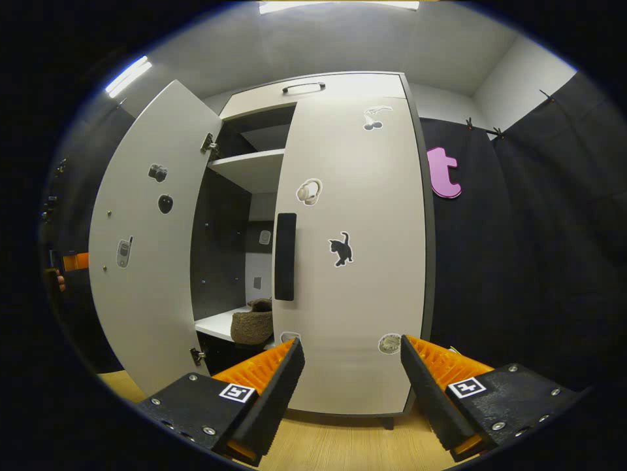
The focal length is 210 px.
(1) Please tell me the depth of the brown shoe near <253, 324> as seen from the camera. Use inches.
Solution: 13.6 inches
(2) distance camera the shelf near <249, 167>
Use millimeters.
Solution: 507 millimeters
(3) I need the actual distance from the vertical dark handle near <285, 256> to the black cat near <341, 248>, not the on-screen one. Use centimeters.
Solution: 8.9 centimeters
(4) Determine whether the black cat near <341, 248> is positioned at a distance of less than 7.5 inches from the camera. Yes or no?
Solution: no
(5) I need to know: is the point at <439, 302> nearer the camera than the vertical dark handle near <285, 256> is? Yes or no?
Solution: no
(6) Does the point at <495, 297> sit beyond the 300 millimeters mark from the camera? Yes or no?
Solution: yes
